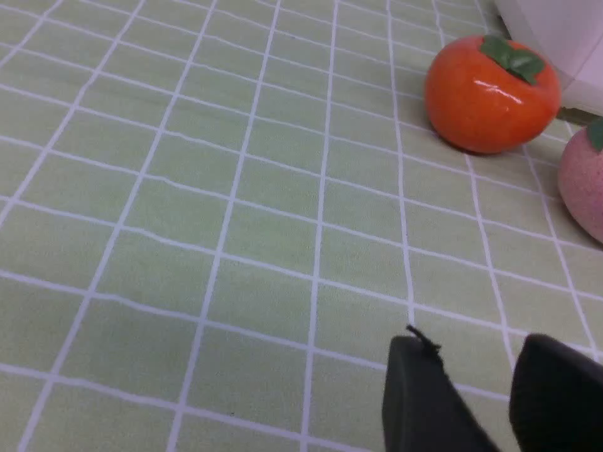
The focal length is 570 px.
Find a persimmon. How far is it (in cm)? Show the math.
Pixel: (492, 95)
Edge pixels: (427, 73), (553, 119)
Size in pixels = √((553 − 427)² + (119 − 73)²) = 134 px
Physical size ≈ 8.1 cm
Distance = focal length × physical size / size in pixels = 570 × 8.1 / 134 = 34.5 cm
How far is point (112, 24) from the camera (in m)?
0.376
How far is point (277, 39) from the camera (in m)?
0.415
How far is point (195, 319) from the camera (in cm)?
23.5
